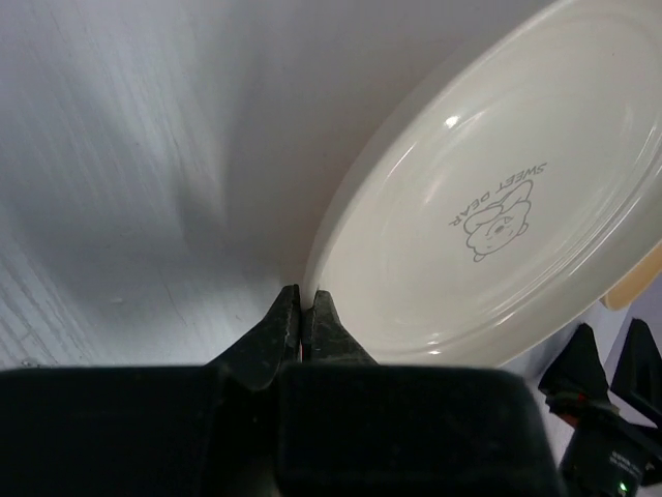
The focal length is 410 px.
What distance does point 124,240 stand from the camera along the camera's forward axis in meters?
0.118

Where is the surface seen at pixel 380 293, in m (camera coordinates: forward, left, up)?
(0.165, -0.023, -0.017)

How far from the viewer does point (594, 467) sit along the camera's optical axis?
0.343 m

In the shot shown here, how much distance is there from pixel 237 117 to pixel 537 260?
17.1cm

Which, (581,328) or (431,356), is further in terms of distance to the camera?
(581,328)

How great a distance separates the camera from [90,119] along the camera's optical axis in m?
0.100

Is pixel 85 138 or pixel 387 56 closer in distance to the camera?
pixel 85 138

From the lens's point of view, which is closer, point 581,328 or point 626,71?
point 626,71

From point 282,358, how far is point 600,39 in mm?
132

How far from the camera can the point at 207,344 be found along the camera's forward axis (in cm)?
15.2

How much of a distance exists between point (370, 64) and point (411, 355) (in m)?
0.137

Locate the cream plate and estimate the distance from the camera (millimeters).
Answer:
[497, 208], 168 millimeters

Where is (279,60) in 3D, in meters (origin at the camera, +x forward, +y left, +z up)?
(0.120, 0.013, 0.057)

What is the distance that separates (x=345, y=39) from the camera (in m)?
0.128

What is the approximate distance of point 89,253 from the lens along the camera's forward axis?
4.48 inches

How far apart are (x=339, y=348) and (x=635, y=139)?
0.166 metres

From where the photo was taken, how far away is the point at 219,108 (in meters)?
0.117

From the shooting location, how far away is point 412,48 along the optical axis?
144 mm
